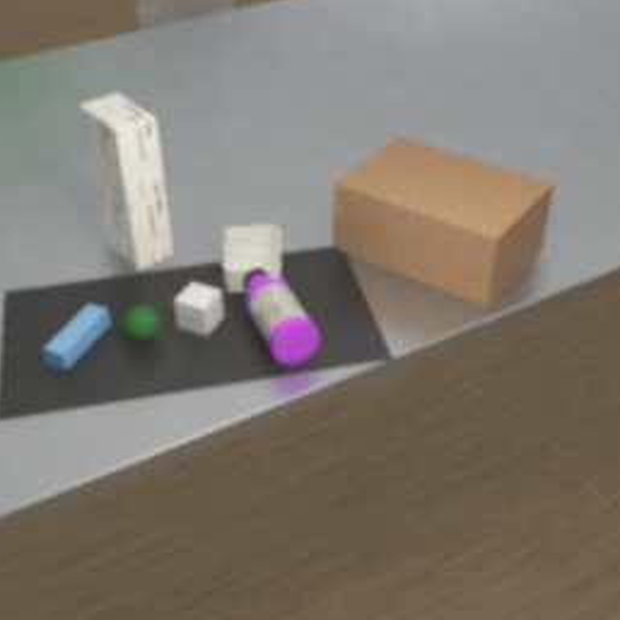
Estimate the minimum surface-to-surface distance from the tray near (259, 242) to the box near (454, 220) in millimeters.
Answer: 65
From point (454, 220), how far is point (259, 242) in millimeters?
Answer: 251
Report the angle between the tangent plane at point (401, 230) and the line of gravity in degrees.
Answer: 0
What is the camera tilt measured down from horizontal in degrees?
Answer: 38
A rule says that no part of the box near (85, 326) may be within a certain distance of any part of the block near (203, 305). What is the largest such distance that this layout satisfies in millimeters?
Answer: 76
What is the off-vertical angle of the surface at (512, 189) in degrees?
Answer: 90
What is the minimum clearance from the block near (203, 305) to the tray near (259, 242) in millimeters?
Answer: 44
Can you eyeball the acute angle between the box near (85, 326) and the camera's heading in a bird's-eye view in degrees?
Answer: 24
